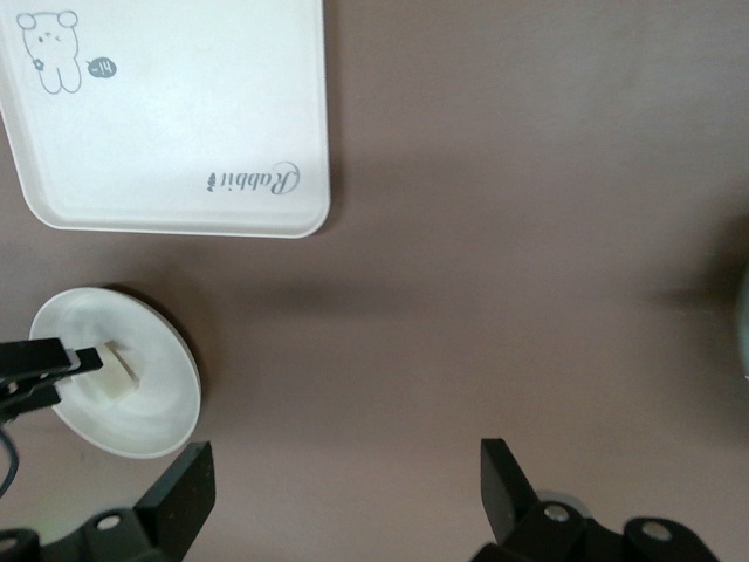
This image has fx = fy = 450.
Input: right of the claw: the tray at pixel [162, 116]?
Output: no
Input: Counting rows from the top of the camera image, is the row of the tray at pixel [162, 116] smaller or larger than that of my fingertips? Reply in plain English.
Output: The row number is smaller for the tray at pixel [162, 116].
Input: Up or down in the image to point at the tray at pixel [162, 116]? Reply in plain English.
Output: It's up.
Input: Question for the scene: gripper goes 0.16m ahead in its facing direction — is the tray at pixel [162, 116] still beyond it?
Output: yes
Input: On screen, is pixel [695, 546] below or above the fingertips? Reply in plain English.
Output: Pixel [695, 546] appears below the fingertips in the picture.
